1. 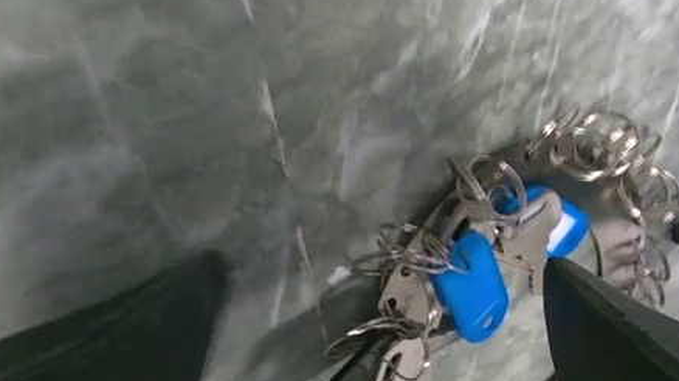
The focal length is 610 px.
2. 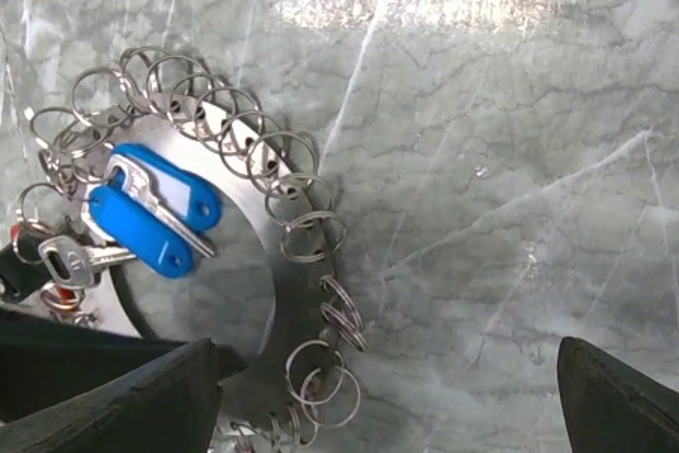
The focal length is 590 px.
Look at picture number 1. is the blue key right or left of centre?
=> right
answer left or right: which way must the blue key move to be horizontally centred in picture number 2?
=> right
